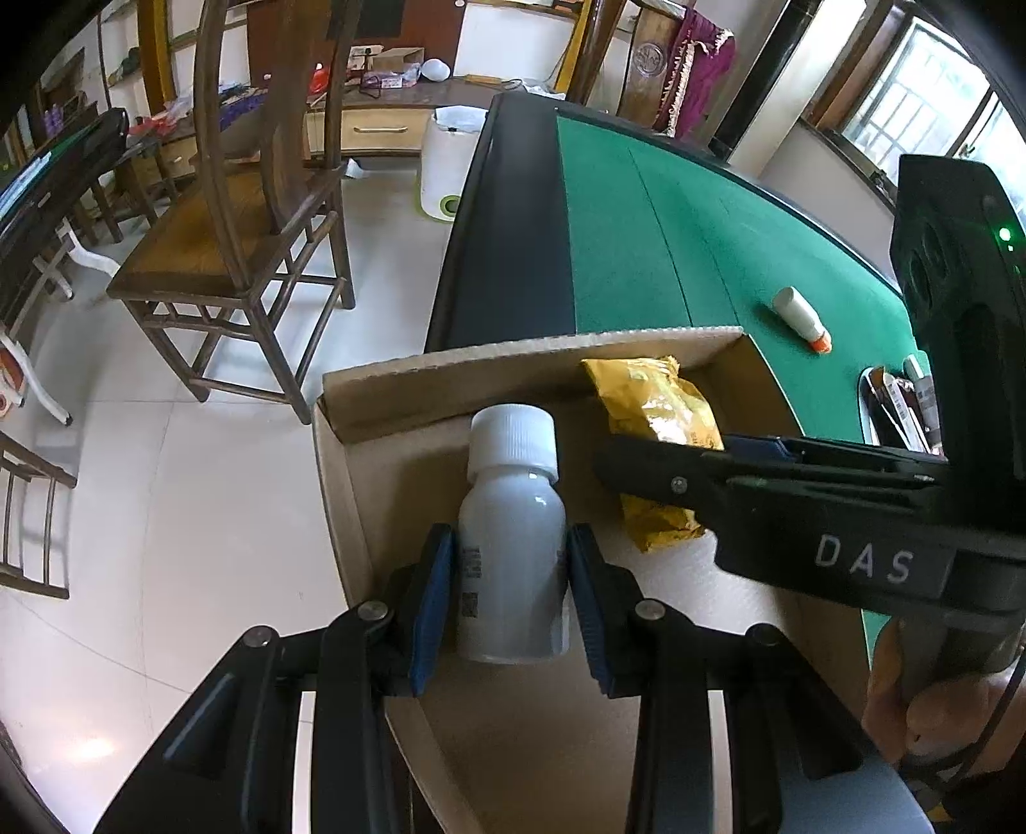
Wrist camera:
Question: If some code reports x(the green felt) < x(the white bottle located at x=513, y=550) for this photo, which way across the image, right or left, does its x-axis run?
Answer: left

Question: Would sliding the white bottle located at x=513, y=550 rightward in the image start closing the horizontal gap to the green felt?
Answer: yes

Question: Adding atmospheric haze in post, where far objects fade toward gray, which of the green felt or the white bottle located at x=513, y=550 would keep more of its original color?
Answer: the white bottle

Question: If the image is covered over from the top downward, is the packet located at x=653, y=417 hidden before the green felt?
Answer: no

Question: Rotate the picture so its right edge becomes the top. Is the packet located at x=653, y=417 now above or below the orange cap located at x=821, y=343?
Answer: below

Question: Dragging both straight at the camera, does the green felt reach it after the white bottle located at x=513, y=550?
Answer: yes

